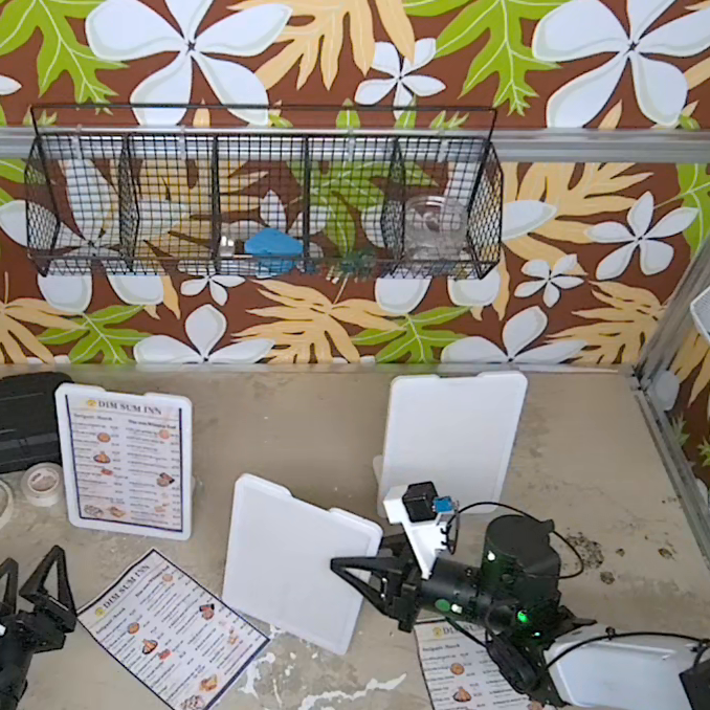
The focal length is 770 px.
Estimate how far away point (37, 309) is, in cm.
118.7
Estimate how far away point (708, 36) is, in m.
0.864
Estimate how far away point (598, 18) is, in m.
0.848
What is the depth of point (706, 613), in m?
0.972
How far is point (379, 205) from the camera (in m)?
1.005
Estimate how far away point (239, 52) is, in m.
0.880
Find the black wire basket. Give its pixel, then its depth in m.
(162, 189), 1.011 m
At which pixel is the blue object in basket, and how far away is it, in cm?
(273, 250), 95.8 cm
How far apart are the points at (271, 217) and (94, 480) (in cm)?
42.2
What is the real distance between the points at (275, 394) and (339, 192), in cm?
32.6
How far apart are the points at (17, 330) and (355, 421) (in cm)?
55.2
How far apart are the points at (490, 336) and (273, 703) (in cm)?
68.4
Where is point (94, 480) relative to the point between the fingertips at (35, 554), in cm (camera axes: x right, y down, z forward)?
3.1, -7.2, 16.8
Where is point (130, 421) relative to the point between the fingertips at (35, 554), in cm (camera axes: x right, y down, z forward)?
8.6, -14.6, 10.8
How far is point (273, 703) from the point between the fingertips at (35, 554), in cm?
32.5
